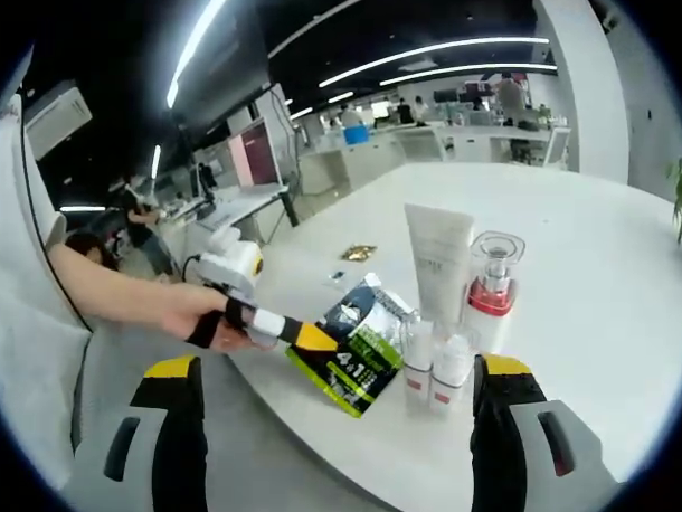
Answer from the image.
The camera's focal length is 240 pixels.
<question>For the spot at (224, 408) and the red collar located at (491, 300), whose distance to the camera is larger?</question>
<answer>The spot at (224, 408).</answer>
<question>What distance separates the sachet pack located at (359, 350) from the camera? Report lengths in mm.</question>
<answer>About 253 millimetres.</answer>
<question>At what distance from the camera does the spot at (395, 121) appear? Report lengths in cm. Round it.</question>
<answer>About 441 centimetres.</answer>
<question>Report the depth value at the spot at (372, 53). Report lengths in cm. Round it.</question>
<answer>About 317 centimetres.</answer>
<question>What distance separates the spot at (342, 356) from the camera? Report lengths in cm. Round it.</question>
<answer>About 25 centimetres.</answer>
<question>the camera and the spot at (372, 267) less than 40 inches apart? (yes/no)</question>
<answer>Yes.</answer>
